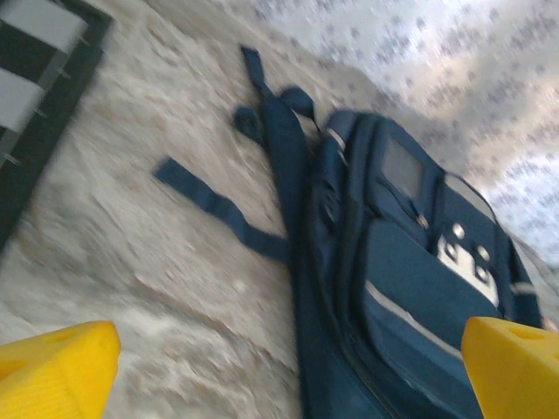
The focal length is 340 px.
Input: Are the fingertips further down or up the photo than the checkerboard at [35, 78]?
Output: Down
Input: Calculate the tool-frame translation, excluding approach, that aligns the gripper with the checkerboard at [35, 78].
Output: Left: 0.170 m, up: 0.053 m
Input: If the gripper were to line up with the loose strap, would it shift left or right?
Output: Left
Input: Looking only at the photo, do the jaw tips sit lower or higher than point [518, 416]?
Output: Higher
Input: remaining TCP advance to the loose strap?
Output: 0.213 m
